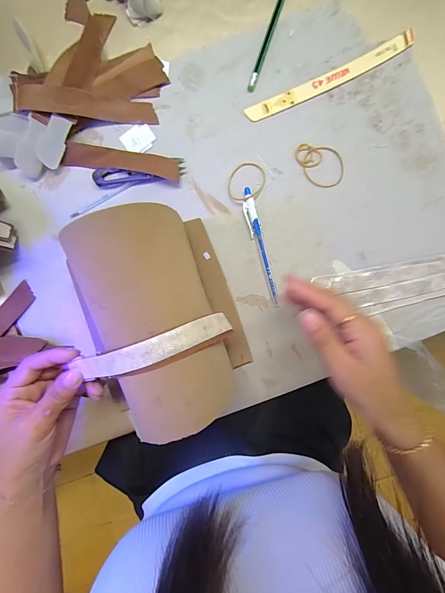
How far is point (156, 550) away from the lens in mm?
204

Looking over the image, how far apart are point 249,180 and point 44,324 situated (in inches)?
11.46

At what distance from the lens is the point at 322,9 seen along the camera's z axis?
0.336 meters

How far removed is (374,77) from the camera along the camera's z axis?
340 millimetres

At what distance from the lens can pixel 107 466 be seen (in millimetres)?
425

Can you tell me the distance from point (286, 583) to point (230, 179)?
348 millimetres

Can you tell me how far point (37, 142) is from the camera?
0.318 m

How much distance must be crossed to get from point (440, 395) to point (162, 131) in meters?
0.449

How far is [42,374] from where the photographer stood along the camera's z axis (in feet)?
0.913

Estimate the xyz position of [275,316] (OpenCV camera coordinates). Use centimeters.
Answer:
(6.2, 2.4, 35.2)

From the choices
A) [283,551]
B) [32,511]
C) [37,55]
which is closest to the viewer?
[283,551]

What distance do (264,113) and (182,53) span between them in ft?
0.374

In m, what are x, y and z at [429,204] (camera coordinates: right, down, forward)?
(0.237, -0.105, 0.343)

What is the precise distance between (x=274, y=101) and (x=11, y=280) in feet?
1.198

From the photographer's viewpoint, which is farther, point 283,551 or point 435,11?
point 435,11

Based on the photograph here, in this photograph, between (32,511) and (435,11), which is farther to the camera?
(435,11)

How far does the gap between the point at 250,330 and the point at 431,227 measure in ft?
0.787

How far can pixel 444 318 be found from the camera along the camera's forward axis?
350mm

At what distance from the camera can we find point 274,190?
1.131 feet

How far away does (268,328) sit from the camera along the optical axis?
354 millimetres

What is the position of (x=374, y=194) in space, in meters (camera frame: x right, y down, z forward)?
(0.176, -0.118, 0.346)

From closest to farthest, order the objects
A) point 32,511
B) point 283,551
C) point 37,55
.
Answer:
point 283,551
point 32,511
point 37,55
